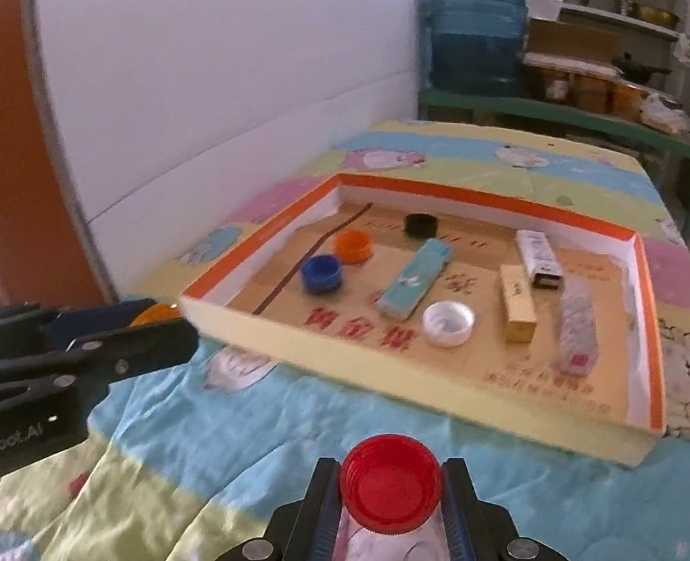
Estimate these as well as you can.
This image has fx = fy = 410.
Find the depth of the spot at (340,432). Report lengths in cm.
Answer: ~20.5 centimetres.
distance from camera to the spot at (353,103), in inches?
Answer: ~27.9 inches.
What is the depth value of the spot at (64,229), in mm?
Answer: ~288 millimetres.
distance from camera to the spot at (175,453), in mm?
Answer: ~204 millimetres.
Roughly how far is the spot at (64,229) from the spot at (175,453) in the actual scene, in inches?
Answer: ~8.5 inches.
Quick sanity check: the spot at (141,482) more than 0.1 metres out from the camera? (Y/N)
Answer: Y.
